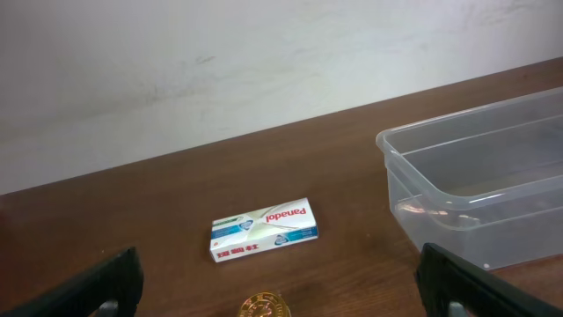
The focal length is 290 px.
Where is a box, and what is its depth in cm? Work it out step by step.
Position in the image: (274, 227)
Edge pixels: (210, 243), (313, 217)
Apparent span = √((313 − 210)² + (243 − 217)²) = 106 px
True span ≈ 12.2 cm
Distance = focal length × true span / apparent span = 290 × 12.2 / 106 = 33.4 cm
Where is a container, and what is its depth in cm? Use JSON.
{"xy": [473, 159], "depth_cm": 33.1}
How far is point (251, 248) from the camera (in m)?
0.325
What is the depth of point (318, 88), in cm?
61.6
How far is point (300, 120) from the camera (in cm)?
64.5
